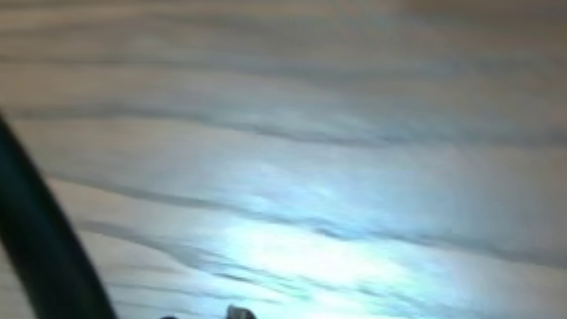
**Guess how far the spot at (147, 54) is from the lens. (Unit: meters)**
~0.167 meters

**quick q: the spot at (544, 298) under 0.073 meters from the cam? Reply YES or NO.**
NO

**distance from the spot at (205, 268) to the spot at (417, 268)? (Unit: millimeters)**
~58 millimeters

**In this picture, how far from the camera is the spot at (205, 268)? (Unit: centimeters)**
~18.5 centimeters

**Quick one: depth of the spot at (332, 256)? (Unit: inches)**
~6.8 inches

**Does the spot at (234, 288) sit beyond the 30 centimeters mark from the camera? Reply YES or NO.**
NO

